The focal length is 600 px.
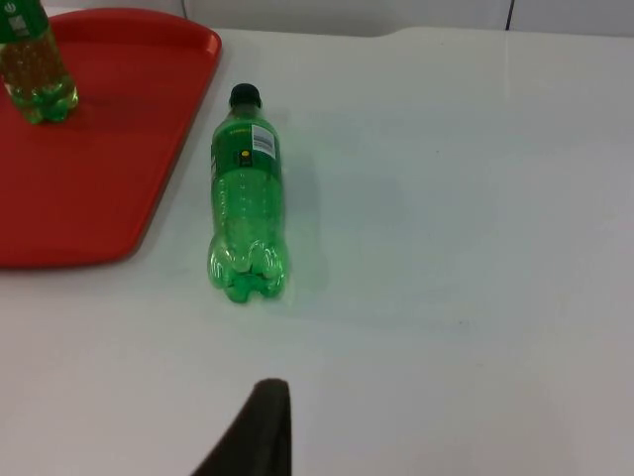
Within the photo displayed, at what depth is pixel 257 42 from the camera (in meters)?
0.722

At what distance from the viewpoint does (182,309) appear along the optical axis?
475 mm

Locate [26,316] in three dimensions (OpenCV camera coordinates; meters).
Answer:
(-0.227, 0.048, 0.478)

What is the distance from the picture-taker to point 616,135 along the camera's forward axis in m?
0.584

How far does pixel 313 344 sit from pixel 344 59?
37.9 centimetres

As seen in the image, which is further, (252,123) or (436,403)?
(252,123)

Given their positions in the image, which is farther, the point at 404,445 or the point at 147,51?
the point at 147,51

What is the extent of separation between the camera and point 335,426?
406mm

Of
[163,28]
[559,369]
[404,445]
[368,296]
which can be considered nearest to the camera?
[404,445]

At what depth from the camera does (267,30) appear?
2.514 feet

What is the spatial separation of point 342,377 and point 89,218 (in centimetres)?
27.4

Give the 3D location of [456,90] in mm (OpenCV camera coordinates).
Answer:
(148, -174, 643)

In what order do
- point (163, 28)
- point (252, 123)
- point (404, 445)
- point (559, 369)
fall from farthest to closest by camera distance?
point (163, 28), point (252, 123), point (559, 369), point (404, 445)

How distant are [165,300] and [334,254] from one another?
14.2 centimetres

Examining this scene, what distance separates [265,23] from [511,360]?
0.530 m

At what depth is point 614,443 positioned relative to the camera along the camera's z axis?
0.390 meters

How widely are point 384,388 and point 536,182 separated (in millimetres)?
252

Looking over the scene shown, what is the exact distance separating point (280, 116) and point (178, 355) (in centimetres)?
29.1

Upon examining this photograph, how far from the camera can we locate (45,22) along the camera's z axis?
1.875 feet

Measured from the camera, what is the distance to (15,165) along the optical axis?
59.3 cm

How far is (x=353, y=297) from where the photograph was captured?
1.558 feet

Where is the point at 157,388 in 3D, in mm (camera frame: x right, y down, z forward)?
(-113, 95, 432)

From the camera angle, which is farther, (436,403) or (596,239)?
(596,239)
